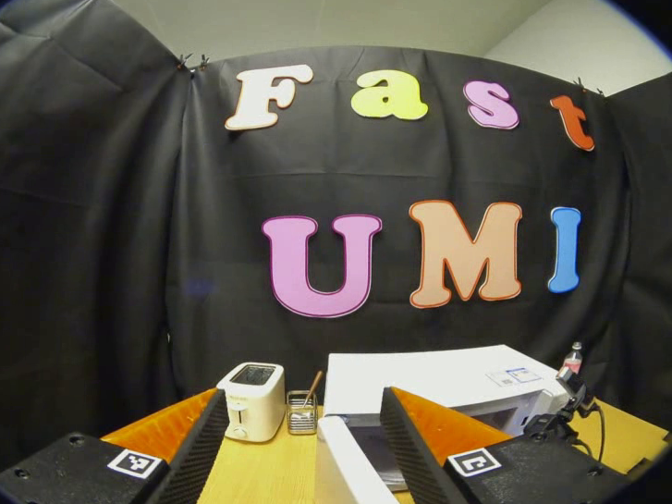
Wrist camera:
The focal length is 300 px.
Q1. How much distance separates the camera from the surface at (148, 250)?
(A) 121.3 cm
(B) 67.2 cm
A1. B

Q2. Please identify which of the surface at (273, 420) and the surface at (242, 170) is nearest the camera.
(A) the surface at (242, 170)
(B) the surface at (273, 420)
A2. B

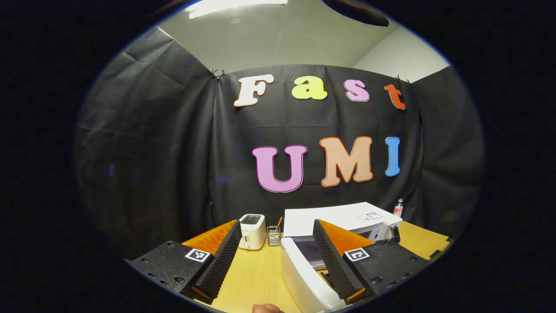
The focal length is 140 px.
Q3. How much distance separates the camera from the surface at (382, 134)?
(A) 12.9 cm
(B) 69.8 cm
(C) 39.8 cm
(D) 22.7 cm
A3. B

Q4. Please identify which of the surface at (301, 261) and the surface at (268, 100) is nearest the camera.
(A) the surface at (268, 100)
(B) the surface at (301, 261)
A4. B

